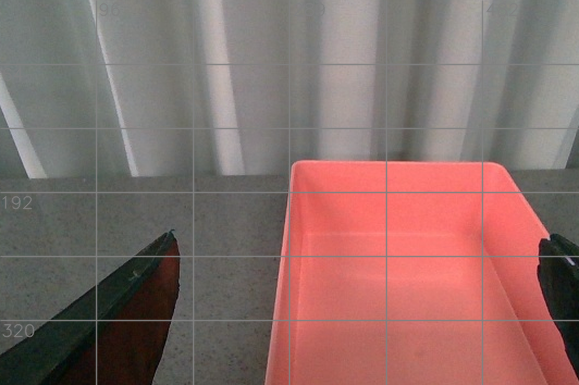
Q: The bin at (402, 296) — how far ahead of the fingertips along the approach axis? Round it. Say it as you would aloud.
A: twenty-four centimetres
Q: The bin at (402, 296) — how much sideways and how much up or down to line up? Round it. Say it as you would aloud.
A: right by eight centimetres / down by twenty-nine centimetres
